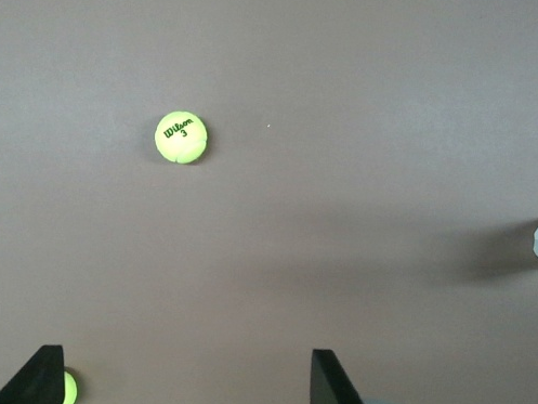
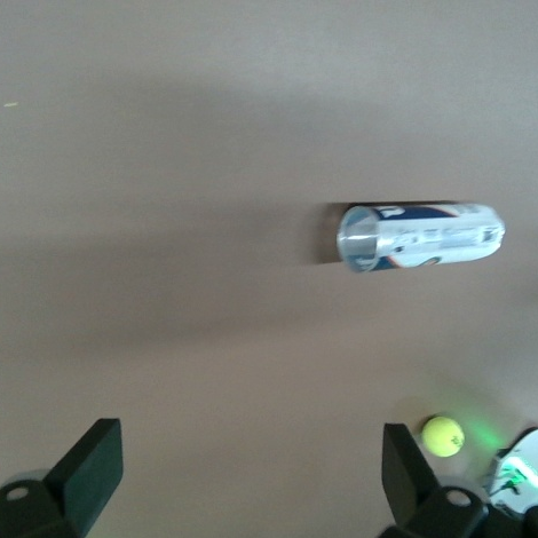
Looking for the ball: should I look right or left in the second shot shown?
right
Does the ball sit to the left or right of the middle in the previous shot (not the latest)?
left
